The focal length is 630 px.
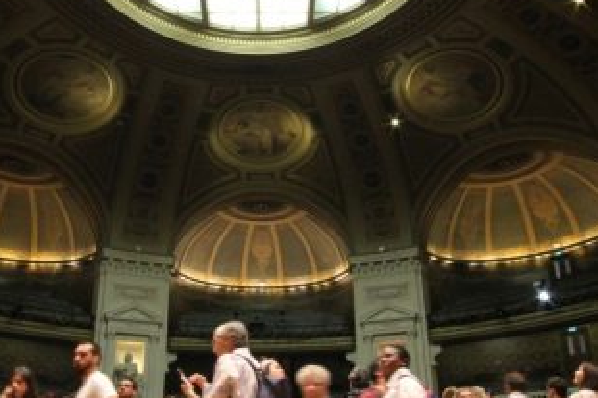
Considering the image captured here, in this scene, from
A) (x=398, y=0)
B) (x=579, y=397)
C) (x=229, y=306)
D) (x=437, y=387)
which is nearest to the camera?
(x=579, y=397)

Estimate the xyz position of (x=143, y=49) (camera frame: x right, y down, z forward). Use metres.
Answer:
(-3.80, -3.56, 15.45)

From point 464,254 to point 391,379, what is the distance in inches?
739

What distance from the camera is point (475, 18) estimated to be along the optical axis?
14962 mm

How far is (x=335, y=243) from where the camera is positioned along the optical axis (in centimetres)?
2282

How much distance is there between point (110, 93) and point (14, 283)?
818 centimetres

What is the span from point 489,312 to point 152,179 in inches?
409

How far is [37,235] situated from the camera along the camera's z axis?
830 inches

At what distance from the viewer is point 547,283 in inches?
786

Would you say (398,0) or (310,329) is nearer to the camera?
(398,0)

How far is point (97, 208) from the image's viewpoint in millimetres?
17168

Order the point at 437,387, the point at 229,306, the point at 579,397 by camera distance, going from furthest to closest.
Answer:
the point at 229,306 → the point at 437,387 → the point at 579,397

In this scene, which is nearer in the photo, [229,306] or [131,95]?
[131,95]

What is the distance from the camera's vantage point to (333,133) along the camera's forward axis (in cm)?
1743

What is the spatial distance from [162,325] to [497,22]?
36.2 feet

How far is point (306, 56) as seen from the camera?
15988mm

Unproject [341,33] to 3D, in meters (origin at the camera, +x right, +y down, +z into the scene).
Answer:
(0.96, -3.90, 15.75)

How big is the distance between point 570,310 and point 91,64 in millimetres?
14303

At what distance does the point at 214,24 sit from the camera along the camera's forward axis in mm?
16058

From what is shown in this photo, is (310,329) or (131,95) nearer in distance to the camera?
(131,95)

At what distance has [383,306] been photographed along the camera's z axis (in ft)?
55.9

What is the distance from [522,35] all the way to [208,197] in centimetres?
892

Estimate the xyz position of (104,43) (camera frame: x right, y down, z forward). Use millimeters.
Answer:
(-4625, -3632, 15094)
